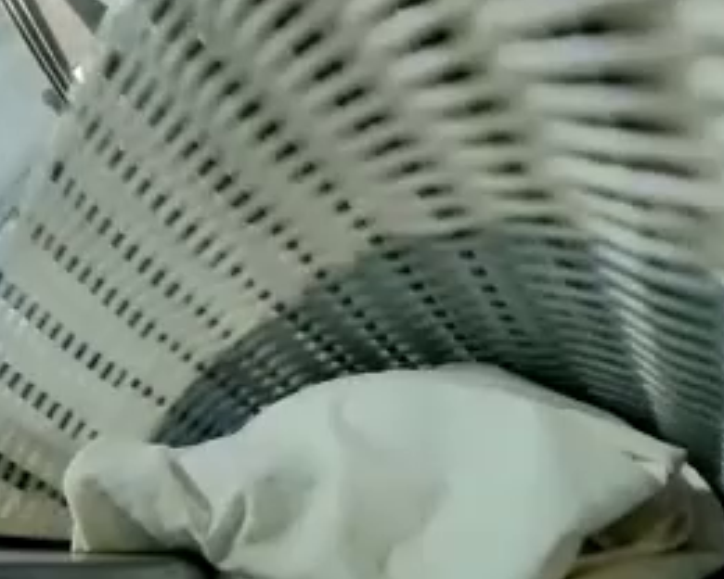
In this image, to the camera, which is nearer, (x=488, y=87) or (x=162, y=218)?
(x=488, y=87)

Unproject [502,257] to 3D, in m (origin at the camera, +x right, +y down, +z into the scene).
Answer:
(0.046, -0.012, 0.138)

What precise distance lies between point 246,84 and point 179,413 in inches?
7.84

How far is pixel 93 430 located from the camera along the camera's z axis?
9.56 inches

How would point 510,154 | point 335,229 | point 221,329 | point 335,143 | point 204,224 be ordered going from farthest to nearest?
1. point 221,329
2. point 204,224
3. point 335,229
4. point 335,143
5. point 510,154

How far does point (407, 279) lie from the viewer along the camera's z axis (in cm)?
18.0

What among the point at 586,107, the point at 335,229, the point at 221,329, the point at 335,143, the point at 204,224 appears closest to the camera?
the point at 586,107

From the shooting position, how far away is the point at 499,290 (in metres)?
0.152

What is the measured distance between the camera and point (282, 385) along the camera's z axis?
251 mm

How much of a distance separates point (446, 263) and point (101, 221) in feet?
0.566

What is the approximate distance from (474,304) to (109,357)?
212mm

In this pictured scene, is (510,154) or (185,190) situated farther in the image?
(185,190)

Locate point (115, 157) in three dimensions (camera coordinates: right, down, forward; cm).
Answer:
(-11.0, -6.2, 18.9)

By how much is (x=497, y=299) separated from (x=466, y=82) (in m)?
0.085

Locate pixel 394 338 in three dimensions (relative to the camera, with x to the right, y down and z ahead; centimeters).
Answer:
(1.6, 2.4, 21.2)

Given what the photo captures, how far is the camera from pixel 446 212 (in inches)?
5.53

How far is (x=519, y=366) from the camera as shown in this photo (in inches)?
6.91

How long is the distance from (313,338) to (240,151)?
0.102 meters

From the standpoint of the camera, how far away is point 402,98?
0.379ft

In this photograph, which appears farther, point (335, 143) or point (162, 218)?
point (162, 218)

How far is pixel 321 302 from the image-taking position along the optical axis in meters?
0.210

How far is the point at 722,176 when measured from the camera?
5.9 centimetres

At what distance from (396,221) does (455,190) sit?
32 millimetres
